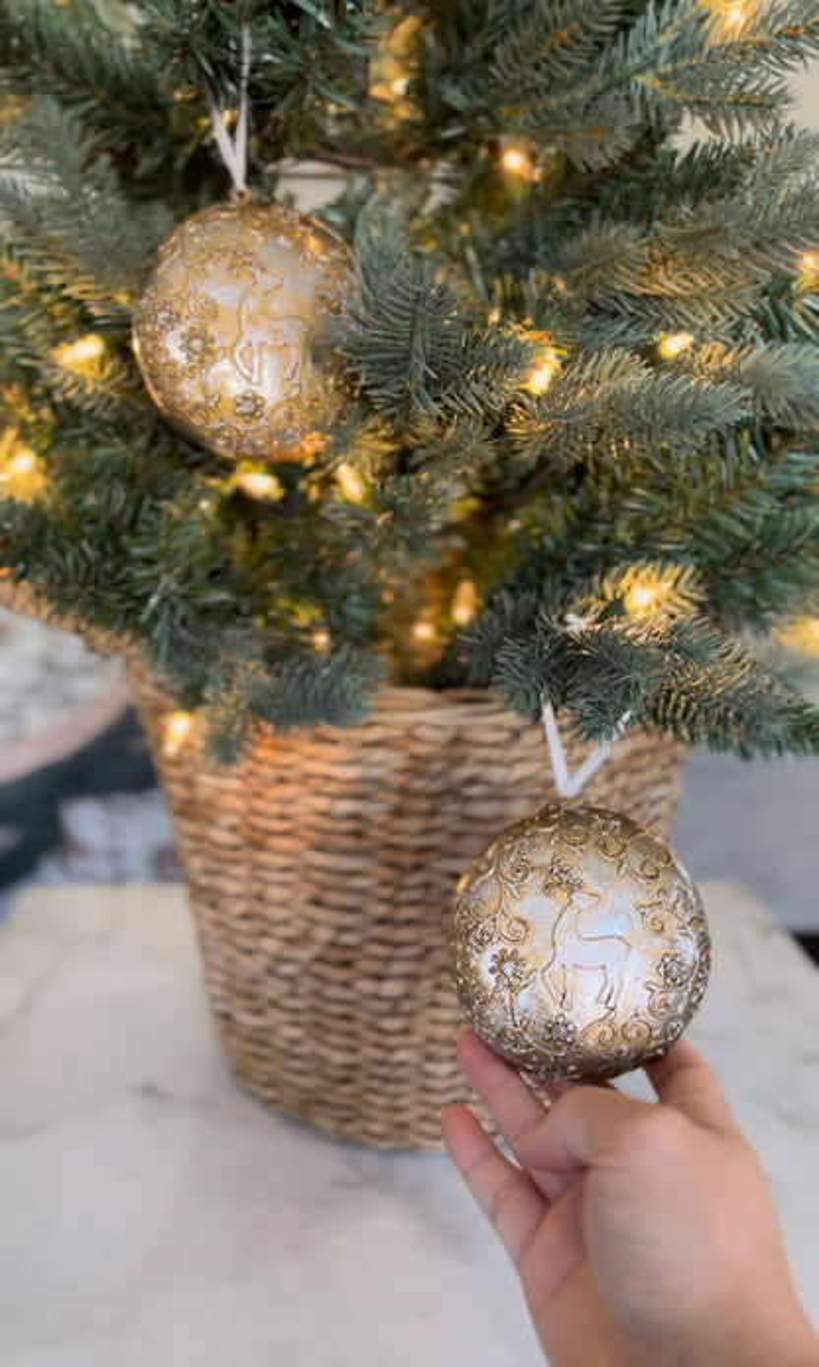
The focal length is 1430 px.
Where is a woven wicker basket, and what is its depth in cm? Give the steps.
Position in the image: (361, 893)
Edges: (243, 1082), (479, 696)
Apparent size = sqrt((479 - 243)**2 + (1082 - 696)**2) = 452 px
Actual size ~ 20.6 cm
Depth = focal length * actual size / apparent size = 1430 * 20.6 / 452 = 65.2 cm
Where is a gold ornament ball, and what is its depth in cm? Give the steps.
Position in the image: (579, 944)
Edges: (562, 802), (595, 1080)
Apparent size = sqrt((595 - 562)**2 + (1080 - 802)**2) = 280 px
Actual size ~ 9.9 cm
Depth = focal length * actual size / apparent size = 1430 * 9.9 / 280 = 50.6 cm
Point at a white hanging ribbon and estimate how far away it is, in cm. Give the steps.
Position in the image: (241, 134)
Edges: (235, 190), (243, 24)
Apparent size = sqrt((243 - 235)**2 + (190 - 24)**2) = 166 px
Actual size ~ 6.2 cm
Depth = focal length * actual size / apparent size = 1430 * 6.2 / 166 = 53.4 cm
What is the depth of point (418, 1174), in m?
0.716
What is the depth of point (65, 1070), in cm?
79.1
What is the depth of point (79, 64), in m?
0.591
